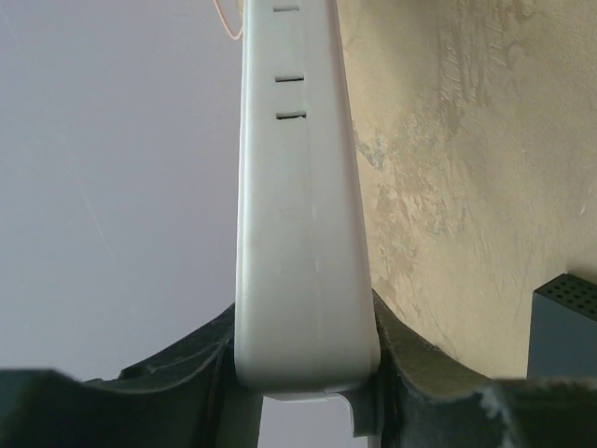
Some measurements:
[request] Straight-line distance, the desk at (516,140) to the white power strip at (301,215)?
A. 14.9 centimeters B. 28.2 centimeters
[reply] A. 14.9 centimeters
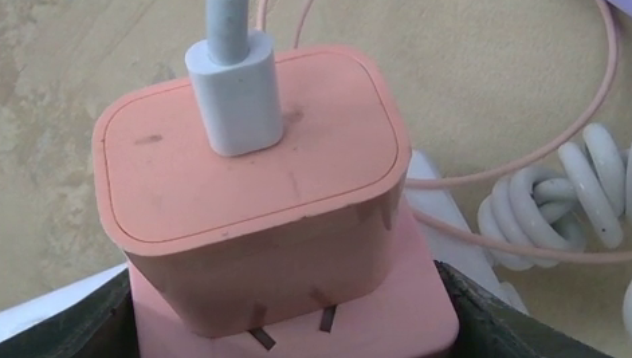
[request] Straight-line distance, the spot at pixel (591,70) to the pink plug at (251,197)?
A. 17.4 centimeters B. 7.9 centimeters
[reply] A. 17.4 centimeters
